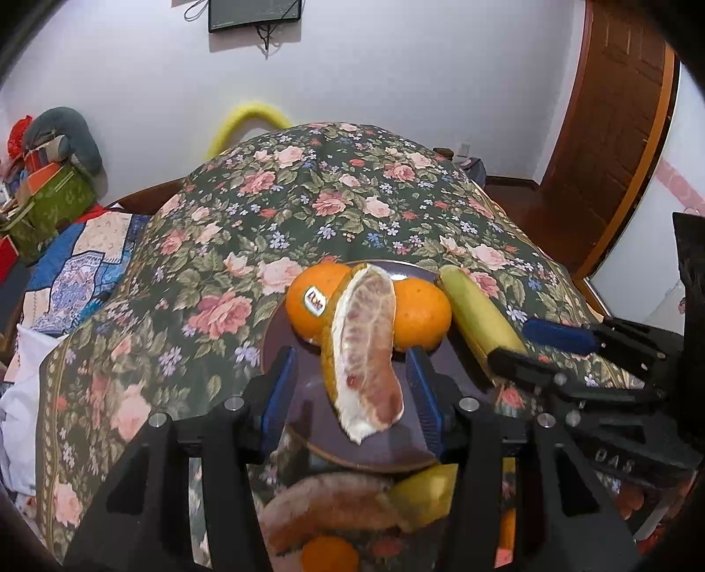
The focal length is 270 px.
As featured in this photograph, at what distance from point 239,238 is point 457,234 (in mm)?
282

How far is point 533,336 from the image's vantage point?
0.156m

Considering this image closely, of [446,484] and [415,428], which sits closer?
[446,484]

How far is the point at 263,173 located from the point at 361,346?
1.245 feet

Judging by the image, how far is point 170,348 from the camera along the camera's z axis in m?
0.189

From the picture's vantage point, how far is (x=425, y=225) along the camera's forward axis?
345 millimetres

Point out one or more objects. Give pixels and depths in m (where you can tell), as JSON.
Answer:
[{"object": "dark purple plate", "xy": [304, 418], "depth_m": 0.165}, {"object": "peeled pomelo segment", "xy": [368, 352], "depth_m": 0.162}, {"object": "quilt", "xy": [84, 264]}, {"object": "wooden door", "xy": [613, 123]}]

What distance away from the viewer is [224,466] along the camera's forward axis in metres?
0.050

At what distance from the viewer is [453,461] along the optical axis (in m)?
0.062

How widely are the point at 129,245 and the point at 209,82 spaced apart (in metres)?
0.852

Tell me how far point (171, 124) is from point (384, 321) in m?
1.400

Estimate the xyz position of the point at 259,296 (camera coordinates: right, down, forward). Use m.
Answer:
(-0.091, 0.012, 0.251)

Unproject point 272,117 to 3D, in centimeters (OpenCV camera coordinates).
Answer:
(-38.4, -79.1, 107.1)

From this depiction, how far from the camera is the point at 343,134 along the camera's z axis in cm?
49.8

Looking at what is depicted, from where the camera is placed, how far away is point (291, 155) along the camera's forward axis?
43.7cm

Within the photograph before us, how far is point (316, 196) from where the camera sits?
378 millimetres

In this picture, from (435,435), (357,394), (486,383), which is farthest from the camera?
(486,383)

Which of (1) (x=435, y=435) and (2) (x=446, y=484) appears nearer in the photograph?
(1) (x=435, y=435)
